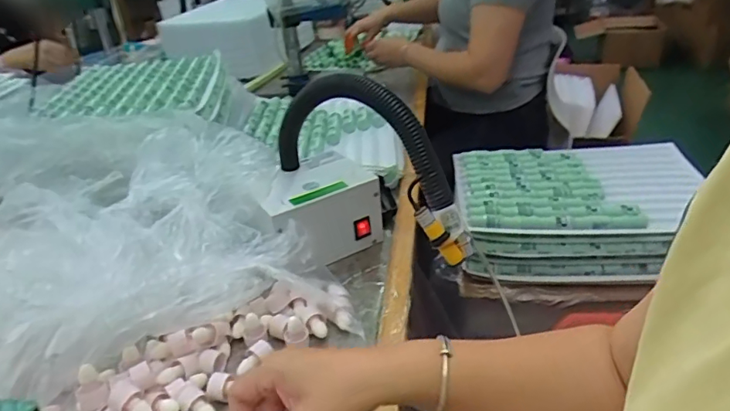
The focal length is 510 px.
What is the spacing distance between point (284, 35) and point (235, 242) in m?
0.953

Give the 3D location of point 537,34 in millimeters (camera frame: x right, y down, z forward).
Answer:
(391, -389, 1160)

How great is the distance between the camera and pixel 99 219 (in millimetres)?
581

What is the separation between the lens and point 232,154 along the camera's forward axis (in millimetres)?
675

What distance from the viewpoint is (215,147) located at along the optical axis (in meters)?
0.676

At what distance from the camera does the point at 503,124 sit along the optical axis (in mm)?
1239

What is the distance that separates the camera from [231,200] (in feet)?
2.121

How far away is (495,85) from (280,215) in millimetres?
712

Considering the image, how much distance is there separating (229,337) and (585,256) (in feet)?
2.051

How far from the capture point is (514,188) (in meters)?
0.976

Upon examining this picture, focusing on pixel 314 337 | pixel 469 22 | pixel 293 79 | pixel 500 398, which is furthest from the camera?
pixel 293 79

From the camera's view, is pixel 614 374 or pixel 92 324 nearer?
pixel 614 374

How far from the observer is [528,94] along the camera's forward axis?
1.210 m

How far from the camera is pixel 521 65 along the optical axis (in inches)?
45.25

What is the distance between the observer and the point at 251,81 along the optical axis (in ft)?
5.221

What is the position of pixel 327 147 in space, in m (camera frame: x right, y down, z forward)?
(-0.075, -0.116, 1.015)

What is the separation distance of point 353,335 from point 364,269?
0.446 feet

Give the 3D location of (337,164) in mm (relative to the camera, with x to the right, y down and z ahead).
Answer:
(-41, -60, 761)

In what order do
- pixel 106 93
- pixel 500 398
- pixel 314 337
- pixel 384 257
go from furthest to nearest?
pixel 106 93
pixel 384 257
pixel 314 337
pixel 500 398

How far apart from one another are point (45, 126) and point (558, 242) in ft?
2.711

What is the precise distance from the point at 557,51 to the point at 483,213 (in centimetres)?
59.9

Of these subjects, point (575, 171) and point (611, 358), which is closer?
point (611, 358)

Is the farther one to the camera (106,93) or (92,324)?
(106,93)
